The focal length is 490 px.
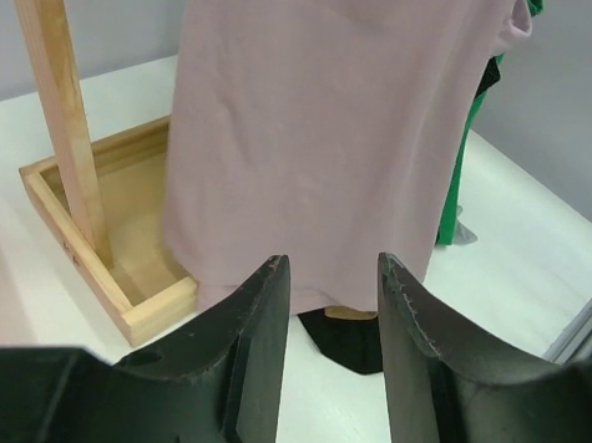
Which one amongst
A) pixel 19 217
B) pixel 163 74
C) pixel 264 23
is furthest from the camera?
pixel 163 74

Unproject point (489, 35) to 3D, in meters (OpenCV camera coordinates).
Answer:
(0.124, -0.119, 0.299)

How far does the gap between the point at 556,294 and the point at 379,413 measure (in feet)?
1.011

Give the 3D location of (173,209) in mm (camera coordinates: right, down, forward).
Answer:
(-117, -12, 480)

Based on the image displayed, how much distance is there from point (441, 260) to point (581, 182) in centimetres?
31.8

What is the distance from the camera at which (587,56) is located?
0.662 m

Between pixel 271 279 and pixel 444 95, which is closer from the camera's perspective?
pixel 271 279

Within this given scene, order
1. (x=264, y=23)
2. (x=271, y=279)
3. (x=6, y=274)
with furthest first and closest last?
(x=6, y=274) > (x=264, y=23) > (x=271, y=279)

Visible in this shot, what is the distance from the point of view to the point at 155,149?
654 mm

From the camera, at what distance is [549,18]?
67.8 centimetres

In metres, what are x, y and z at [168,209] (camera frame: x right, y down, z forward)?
(-0.123, -0.012, 0.484)

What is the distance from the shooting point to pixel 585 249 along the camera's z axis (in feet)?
2.258

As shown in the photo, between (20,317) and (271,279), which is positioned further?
(20,317)

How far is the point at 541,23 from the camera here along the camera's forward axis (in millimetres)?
689

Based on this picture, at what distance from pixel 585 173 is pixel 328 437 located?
0.579 meters

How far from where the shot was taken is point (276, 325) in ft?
0.351

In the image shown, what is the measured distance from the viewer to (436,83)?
32.8 centimetres

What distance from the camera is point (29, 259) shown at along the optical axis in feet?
1.790

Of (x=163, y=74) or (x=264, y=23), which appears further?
(x=163, y=74)

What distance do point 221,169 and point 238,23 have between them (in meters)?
0.130

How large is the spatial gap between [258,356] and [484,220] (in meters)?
0.664

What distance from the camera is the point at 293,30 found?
360mm

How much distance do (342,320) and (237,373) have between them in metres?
0.482
